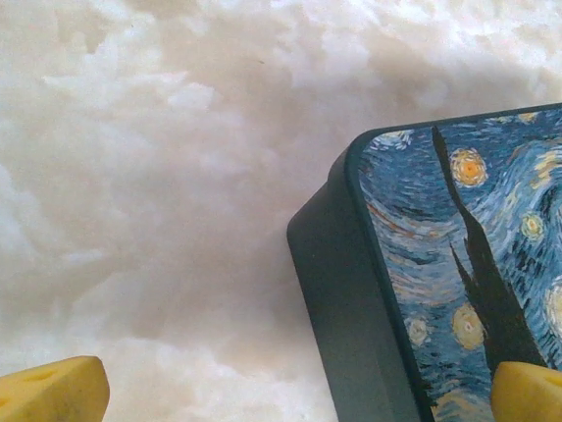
How far are the fingers' ends from the starry-night tin at (454, 242) (inches)? Use a full sentence. -> The starry-night tin at (454, 242) lies roughly 2.2 inches from the fingertips.
